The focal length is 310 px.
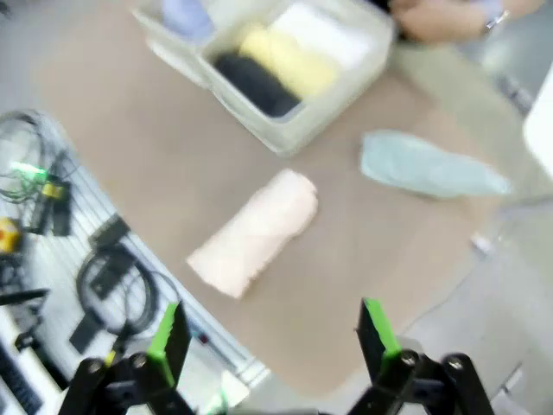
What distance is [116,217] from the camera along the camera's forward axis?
0.70 m

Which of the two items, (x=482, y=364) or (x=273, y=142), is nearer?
(x=273, y=142)

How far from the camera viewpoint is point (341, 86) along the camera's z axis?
459 mm

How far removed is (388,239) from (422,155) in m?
0.16

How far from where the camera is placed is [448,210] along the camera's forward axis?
52.4 cm

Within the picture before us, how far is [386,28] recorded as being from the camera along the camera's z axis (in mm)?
444

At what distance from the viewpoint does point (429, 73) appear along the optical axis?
2.010 feet

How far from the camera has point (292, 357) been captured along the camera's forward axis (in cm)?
51.5

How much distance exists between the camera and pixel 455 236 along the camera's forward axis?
51.8 centimetres

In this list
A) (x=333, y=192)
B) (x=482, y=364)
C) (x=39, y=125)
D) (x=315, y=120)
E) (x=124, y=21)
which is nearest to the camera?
(x=315, y=120)

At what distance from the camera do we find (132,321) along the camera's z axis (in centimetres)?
67.9

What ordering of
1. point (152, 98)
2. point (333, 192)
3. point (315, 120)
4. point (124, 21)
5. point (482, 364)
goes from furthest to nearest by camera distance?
point (482, 364) > point (124, 21) > point (152, 98) > point (333, 192) > point (315, 120)

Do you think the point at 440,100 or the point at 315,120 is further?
the point at 440,100

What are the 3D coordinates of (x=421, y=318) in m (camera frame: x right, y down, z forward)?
(0.710, 0.511, 1.379)

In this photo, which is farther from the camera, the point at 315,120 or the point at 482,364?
the point at 482,364

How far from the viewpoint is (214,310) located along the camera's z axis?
0.53 metres

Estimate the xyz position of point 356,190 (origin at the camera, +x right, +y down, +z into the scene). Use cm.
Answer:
(13.9, -4.3, 53.9)

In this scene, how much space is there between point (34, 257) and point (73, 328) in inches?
9.78

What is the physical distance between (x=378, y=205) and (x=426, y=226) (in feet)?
0.32

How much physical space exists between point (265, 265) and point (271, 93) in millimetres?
288

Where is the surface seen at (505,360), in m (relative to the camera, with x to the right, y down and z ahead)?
(1.306, 0.833, 1.317)

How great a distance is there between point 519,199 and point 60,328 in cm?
213.7

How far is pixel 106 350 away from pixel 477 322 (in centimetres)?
166.0
